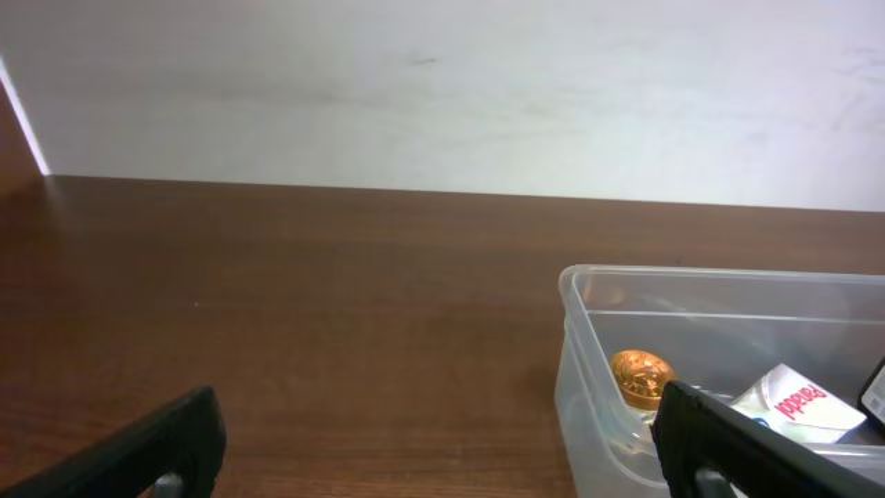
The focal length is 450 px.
gap fingertips the container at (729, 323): 266 millimeters
